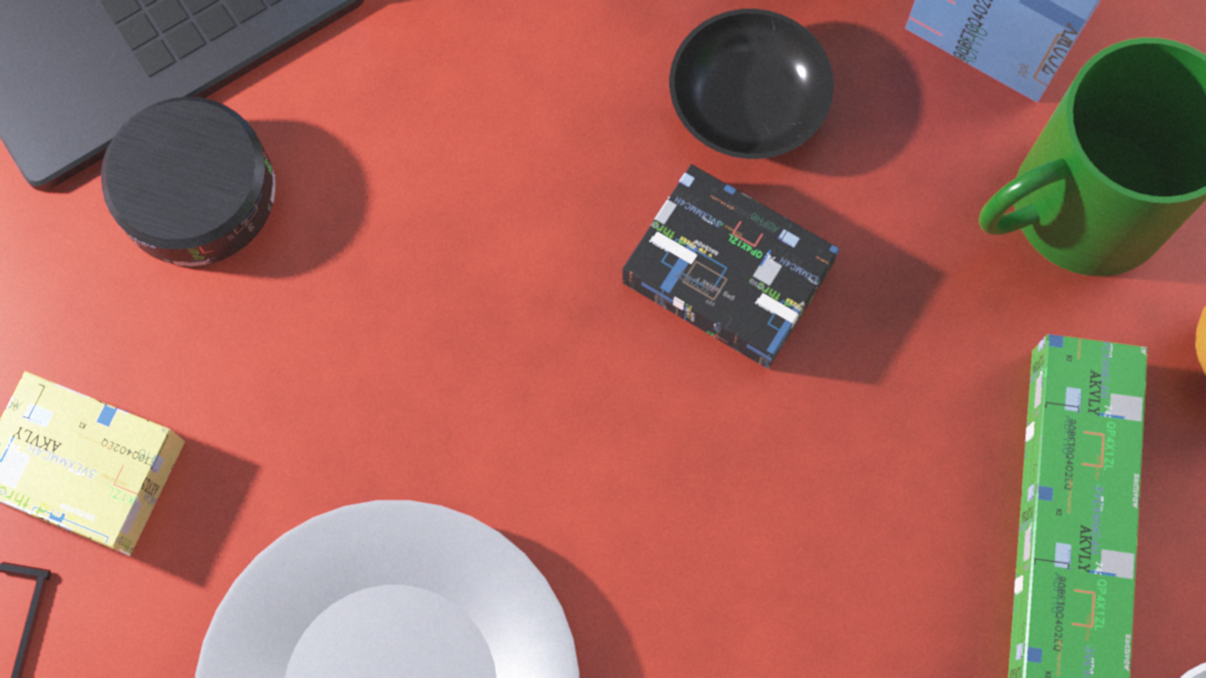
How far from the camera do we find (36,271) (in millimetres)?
853

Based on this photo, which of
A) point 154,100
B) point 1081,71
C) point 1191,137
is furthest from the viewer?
point 154,100

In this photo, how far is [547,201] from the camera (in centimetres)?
86.1

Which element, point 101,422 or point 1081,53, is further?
point 1081,53

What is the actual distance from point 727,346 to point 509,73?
0.194 meters

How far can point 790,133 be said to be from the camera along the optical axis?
0.860 m

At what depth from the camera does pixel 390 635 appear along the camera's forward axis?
0.794 meters

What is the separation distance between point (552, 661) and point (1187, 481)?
332 millimetres

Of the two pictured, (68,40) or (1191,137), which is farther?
(68,40)

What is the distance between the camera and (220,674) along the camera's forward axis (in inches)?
30.64

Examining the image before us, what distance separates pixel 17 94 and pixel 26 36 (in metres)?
0.035

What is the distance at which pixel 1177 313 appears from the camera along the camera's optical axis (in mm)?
839

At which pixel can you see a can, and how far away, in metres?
(188, 181), 0.829 metres

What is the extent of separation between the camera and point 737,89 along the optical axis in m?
0.873

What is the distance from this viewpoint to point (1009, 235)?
852mm

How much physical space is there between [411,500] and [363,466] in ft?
0.100

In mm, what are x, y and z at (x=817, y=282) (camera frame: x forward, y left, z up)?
(819, -109, 28)

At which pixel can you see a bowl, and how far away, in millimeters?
(751, 83), 874 millimeters

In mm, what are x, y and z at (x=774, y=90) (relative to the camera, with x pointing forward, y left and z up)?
(873, -93, 134)
